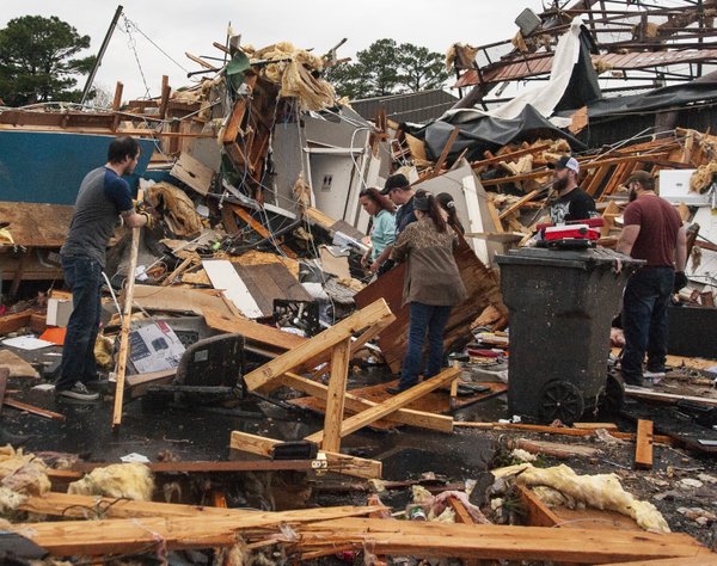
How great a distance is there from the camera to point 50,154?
10.0 meters

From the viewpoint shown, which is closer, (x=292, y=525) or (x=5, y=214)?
(x=292, y=525)

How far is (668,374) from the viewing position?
312 inches

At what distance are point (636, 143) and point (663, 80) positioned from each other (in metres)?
3.26

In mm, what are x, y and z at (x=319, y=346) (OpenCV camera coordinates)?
(-255, 419, 5117)

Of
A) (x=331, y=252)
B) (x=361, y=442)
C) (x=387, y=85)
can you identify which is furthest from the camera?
(x=387, y=85)

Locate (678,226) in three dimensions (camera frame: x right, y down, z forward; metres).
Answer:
(2.98, -0.53, 7.27)

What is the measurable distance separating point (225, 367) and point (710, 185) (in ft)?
26.5

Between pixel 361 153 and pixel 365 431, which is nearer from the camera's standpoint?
pixel 365 431

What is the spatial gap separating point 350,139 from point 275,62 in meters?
2.79

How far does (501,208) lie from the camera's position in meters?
13.5

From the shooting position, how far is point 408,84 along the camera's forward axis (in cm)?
3988

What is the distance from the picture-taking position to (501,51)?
19938 millimetres

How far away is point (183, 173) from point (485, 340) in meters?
5.31

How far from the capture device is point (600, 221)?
20.7 ft

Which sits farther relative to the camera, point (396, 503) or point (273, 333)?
point (273, 333)

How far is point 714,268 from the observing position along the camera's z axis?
10.8 m

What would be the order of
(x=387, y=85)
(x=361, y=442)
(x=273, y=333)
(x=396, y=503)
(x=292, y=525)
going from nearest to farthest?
1. (x=292, y=525)
2. (x=396, y=503)
3. (x=361, y=442)
4. (x=273, y=333)
5. (x=387, y=85)

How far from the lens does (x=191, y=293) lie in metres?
8.43

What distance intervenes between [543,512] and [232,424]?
8.95 feet

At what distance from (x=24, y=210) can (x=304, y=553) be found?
7.85 meters

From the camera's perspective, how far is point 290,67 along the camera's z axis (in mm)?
11109

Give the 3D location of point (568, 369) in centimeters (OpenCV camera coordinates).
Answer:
(162, 67, 601)
